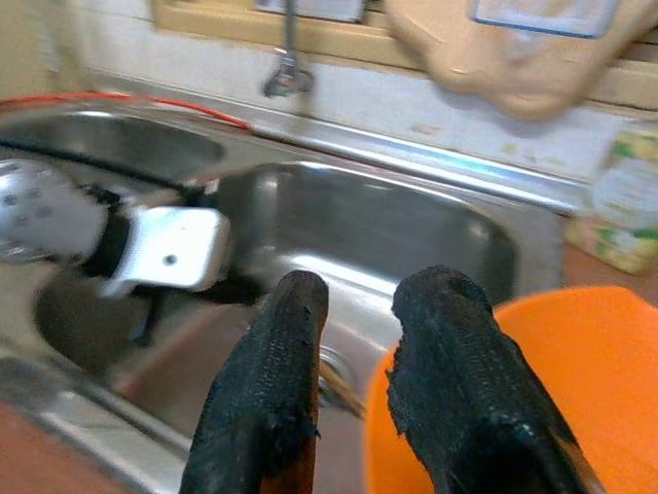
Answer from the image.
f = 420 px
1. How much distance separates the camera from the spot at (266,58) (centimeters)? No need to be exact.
Roughly 59 centimeters.
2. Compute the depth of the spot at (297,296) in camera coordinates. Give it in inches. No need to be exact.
Roughly 3 inches.
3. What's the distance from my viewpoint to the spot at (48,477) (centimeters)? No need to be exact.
Roughly 18 centimeters.
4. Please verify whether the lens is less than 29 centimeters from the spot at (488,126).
No.
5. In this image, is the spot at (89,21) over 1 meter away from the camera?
No.
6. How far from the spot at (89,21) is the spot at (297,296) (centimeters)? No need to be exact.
Roughly 85 centimeters.
